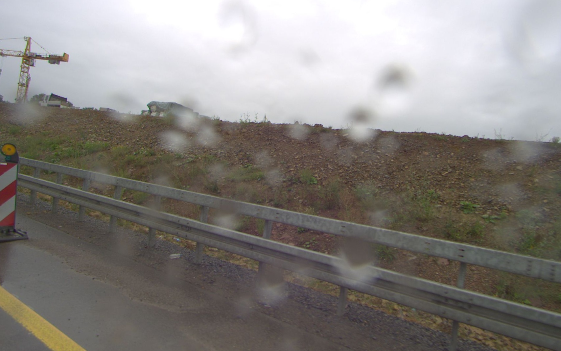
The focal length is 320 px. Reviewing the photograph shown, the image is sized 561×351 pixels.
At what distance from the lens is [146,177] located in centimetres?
1436

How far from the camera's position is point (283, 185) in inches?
474

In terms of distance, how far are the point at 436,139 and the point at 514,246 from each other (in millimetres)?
6193

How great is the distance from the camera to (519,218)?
27.0 ft

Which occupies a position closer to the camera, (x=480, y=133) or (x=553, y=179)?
(x=553, y=179)

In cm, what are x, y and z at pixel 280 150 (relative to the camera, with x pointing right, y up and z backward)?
(1, 108, -1487)

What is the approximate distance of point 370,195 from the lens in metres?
10.4

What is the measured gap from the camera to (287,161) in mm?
13842

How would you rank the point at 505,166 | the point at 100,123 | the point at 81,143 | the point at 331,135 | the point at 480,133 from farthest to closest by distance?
1. the point at 100,123
2. the point at 81,143
3. the point at 331,135
4. the point at 480,133
5. the point at 505,166

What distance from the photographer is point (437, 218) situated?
8.42 meters

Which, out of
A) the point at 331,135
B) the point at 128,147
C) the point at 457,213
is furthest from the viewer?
the point at 128,147

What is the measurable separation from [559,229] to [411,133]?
724 cm

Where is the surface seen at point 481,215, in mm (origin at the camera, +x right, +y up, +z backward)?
(5477, -1054, -8630)

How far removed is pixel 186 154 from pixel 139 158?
7.14 feet

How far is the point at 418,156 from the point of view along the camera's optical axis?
39.0 ft

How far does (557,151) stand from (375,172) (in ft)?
19.3

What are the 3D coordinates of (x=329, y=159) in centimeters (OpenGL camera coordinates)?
(203, 61, -1322)

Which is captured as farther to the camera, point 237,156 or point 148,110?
point 148,110

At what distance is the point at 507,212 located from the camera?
338 inches

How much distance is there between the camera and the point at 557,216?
8032 millimetres

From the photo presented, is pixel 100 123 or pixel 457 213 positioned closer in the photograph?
pixel 457 213

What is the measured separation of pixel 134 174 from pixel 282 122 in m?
8.07

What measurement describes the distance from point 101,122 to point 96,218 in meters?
18.3
